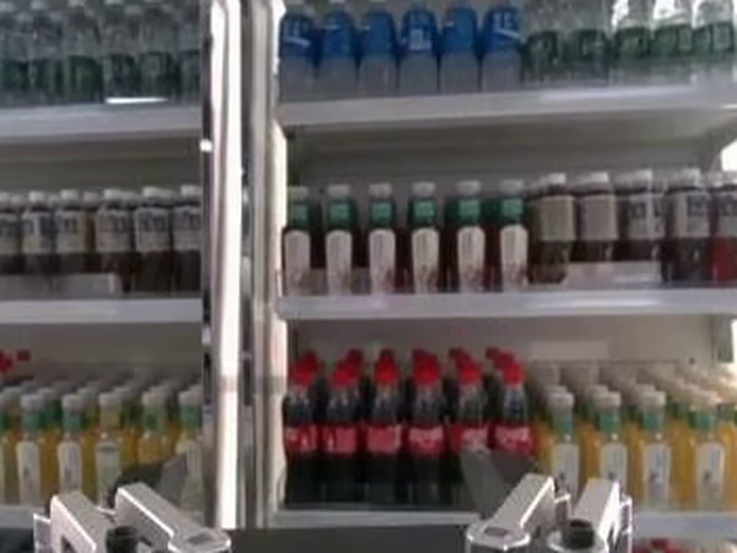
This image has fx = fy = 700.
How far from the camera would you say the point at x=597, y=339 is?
Maybe 1485 millimeters.
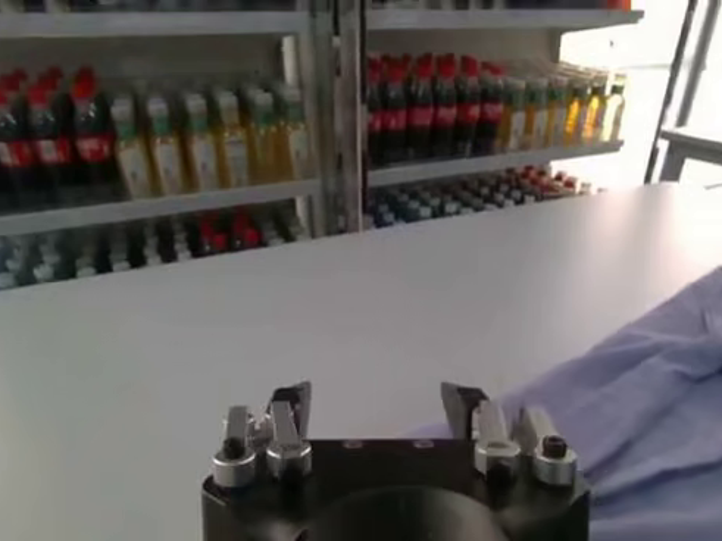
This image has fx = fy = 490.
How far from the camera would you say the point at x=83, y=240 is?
Maybe 1181 millimeters.
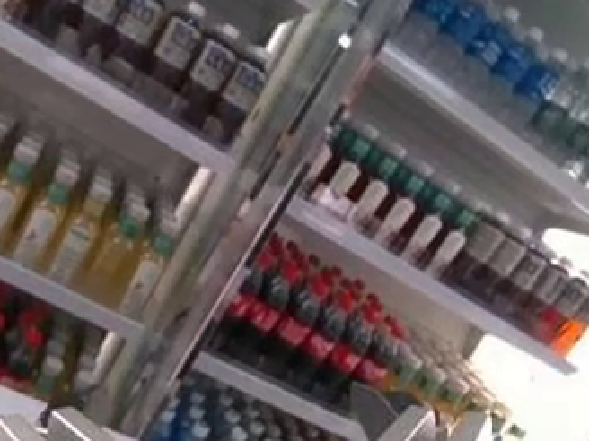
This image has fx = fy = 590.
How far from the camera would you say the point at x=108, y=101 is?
Maybe 980 millimeters.
